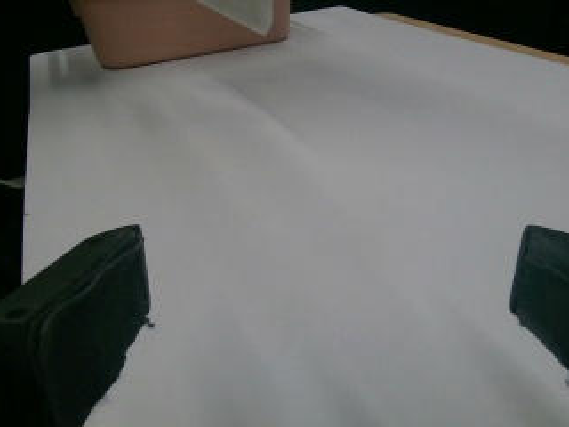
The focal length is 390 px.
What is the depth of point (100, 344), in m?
0.066
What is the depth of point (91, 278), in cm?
6.4
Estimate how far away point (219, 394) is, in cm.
13.9
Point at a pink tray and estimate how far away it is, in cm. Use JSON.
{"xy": [178, 27], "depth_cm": 42.8}
